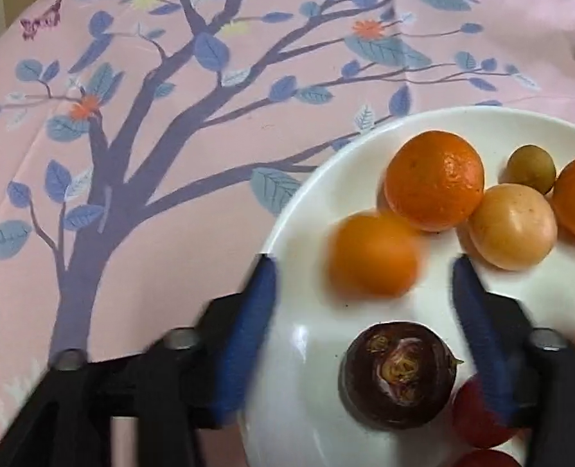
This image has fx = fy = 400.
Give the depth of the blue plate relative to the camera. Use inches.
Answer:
I can't find the blue plate in this picture.
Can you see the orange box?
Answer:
No.
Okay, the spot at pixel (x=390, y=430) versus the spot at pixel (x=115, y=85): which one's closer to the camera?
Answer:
The spot at pixel (x=390, y=430).
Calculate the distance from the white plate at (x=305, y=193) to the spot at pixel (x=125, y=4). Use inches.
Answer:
12.2 inches.
